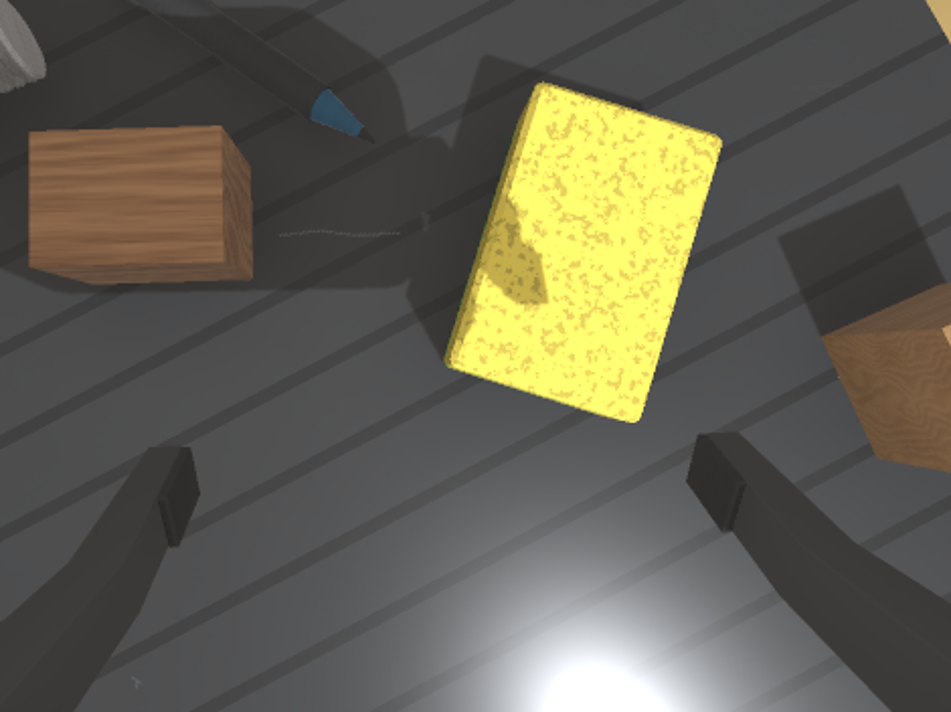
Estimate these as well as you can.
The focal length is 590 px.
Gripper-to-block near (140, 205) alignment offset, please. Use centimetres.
left 7.9 cm / up 3.1 cm
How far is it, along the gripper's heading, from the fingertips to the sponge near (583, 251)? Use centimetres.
7.1 cm
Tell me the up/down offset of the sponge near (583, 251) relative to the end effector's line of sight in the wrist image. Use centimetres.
up 1.8 cm
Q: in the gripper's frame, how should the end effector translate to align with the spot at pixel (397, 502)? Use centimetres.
left 0.7 cm / down 6.5 cm
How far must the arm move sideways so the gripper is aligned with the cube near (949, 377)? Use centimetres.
right 13.9 cm
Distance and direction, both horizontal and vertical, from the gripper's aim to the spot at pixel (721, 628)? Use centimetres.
right 9.9 cm / down 10.0 cm
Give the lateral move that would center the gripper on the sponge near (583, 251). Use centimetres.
right 4.6 cm
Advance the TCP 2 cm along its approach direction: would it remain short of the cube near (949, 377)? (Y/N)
Y
